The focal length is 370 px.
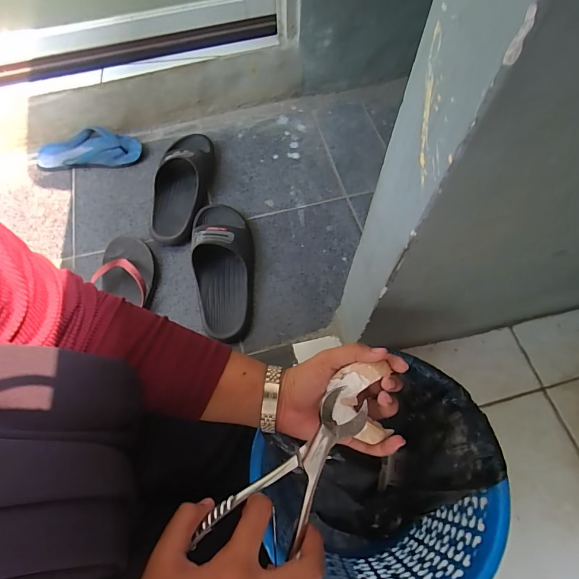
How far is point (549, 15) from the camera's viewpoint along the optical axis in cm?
15.9

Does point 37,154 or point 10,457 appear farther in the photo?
point 37,154

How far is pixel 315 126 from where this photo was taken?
35.88 inches

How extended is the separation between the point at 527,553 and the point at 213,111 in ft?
3.47

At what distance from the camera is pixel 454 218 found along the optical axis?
11.50 inches

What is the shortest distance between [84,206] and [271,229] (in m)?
0.42

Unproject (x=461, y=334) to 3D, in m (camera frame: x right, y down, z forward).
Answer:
(0.308, 0.081, 0.664)

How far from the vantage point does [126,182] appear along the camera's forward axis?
2.732ft

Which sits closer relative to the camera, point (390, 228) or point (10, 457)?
point (10, 457)

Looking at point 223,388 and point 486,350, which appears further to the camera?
point 486,350

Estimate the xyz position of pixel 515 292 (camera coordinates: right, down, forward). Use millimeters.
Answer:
(327, 5, 536)

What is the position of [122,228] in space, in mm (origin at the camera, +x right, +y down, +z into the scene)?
(-352, -128, 780)

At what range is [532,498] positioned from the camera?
0.56 metres

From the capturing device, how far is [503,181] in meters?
0.26

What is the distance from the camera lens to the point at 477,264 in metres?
0.39

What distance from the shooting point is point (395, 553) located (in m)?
0.47

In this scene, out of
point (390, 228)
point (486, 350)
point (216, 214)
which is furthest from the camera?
point (216, 214)

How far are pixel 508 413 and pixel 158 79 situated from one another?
0.96 metres

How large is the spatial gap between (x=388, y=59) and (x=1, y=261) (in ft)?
3.27

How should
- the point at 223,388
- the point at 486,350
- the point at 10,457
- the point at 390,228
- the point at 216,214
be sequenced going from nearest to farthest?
the point at 10,457 → the point at 223,388 → the point at 390,228 → the point at 486,350 → the point at 216,214

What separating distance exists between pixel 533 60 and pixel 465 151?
57mm

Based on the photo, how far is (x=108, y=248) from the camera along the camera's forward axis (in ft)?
2.42

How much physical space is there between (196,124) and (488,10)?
83.2cm
